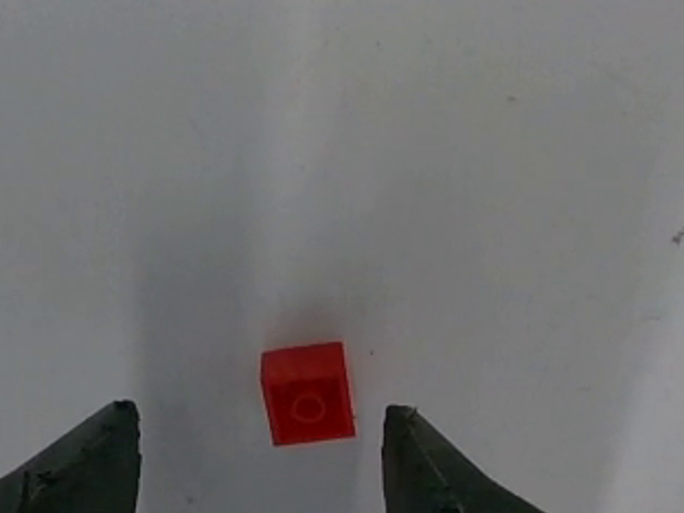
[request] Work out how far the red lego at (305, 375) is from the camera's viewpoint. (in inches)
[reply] 6.3 inches
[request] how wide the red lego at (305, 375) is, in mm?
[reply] 16 millimeters
